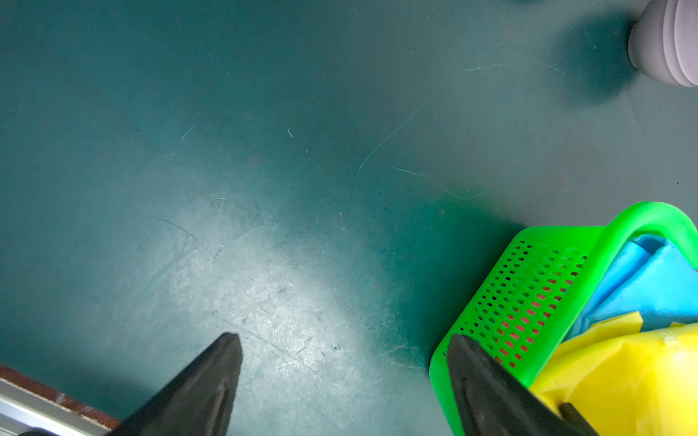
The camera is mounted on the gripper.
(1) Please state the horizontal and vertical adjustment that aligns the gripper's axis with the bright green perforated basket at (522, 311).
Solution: right: 0.140 meters and down: 0.065 meters
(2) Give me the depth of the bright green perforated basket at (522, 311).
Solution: approximately 0.194 meters
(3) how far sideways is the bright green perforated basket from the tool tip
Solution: right: 0.140 meters
